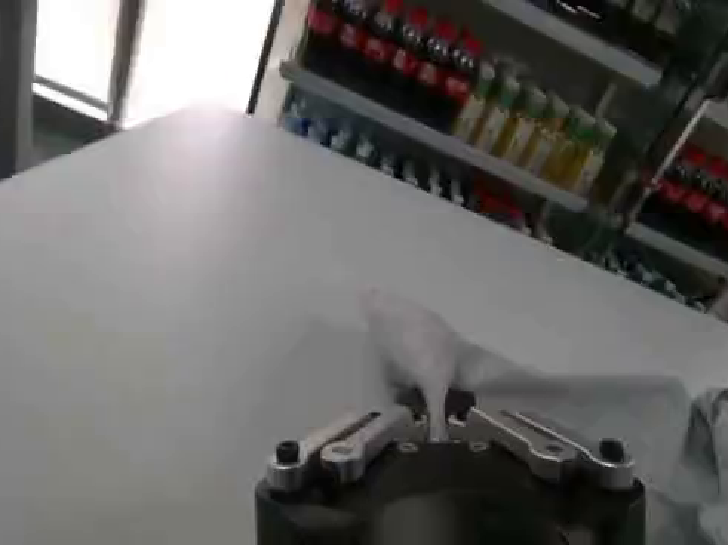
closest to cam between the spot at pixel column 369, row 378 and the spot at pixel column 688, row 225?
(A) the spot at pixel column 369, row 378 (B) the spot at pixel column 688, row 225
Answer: A
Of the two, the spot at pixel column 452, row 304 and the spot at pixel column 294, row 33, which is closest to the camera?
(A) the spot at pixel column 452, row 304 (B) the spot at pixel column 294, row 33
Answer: A
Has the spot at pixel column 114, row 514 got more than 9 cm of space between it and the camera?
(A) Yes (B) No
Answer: A
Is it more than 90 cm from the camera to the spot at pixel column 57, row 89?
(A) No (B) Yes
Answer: B
